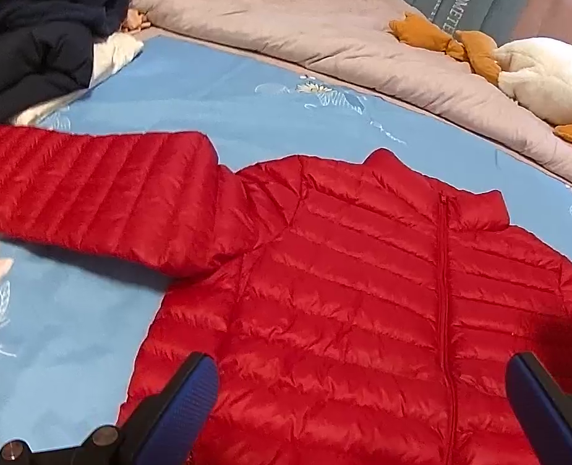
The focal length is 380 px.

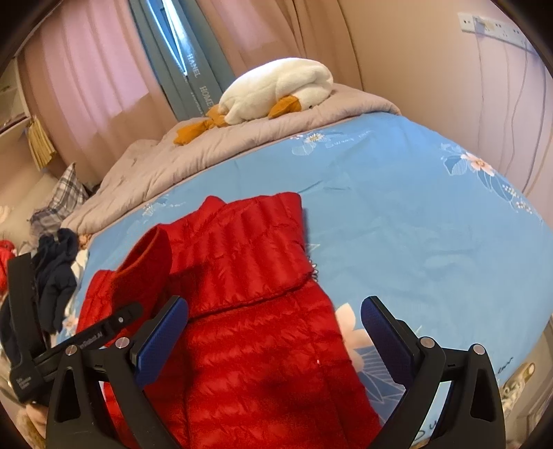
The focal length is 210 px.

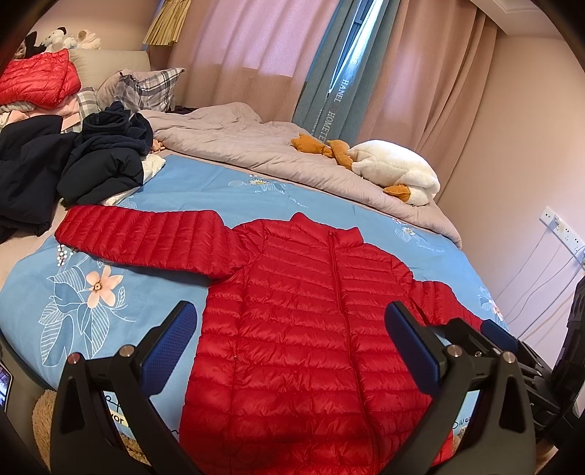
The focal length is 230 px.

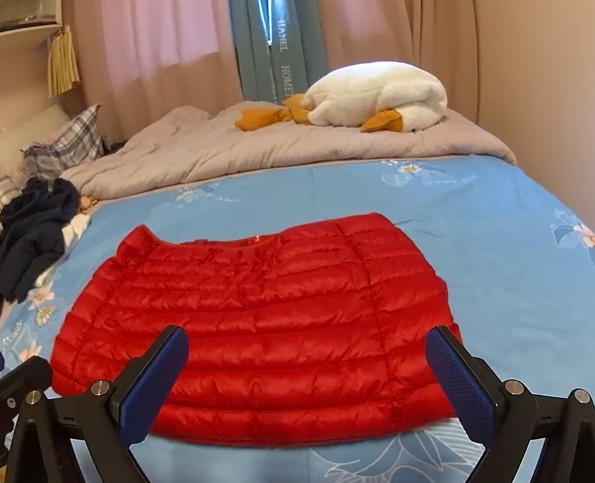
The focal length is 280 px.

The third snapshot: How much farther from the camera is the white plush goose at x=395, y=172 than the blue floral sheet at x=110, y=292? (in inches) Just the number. 24.9
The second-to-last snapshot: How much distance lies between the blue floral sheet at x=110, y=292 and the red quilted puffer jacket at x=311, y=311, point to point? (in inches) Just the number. 13.0
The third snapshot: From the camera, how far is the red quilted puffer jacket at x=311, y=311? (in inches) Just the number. 13.6
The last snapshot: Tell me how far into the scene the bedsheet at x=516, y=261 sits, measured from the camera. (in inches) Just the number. 13.5
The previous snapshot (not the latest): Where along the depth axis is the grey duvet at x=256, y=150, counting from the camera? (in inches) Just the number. 32.1
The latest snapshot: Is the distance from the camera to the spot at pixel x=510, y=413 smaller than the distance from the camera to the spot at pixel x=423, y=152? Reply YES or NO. YES
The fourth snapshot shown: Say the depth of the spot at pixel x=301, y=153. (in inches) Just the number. 29.7
